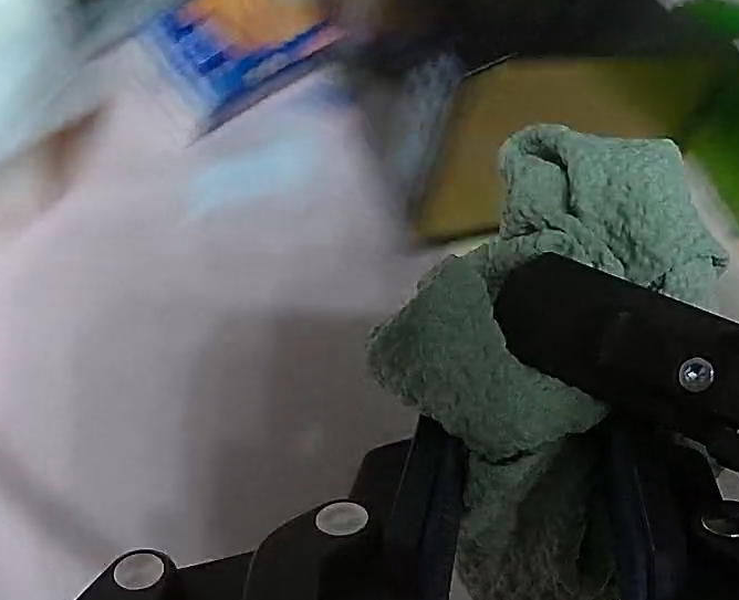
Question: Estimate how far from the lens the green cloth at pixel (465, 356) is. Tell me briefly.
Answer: Close to 10.6 cm.

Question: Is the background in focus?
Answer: No, the background is badly blurred, while the things in the foreground are sharper.

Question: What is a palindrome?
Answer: A palindrome is a word or phrase that reads the same forwards and backwards, such as "level".

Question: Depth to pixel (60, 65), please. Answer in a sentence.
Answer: It's roughly 22.4 cm from the lens.

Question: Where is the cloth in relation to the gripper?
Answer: The cloth is held between the gripper's black jaws.

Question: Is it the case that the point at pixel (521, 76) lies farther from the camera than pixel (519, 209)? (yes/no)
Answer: Yes.

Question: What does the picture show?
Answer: A black gripper holds a crumpled grey-green cloth above a pale surface, with blurry colourful objects in the background.

